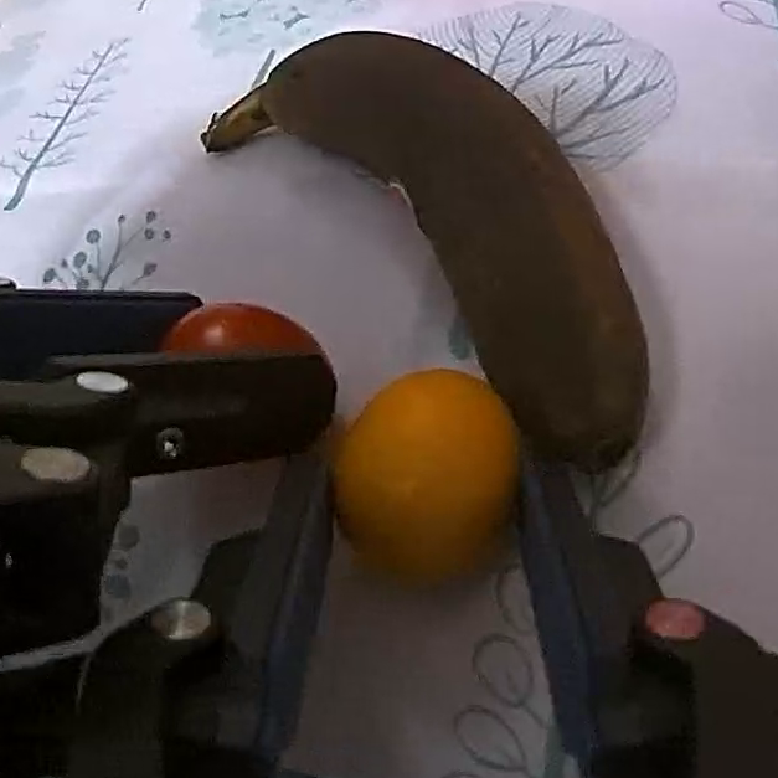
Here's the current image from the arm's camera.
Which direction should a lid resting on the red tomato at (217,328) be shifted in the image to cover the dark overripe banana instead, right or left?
right
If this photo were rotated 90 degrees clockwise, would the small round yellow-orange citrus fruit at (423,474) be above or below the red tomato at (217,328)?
below
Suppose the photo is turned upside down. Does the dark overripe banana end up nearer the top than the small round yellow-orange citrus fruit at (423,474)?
no
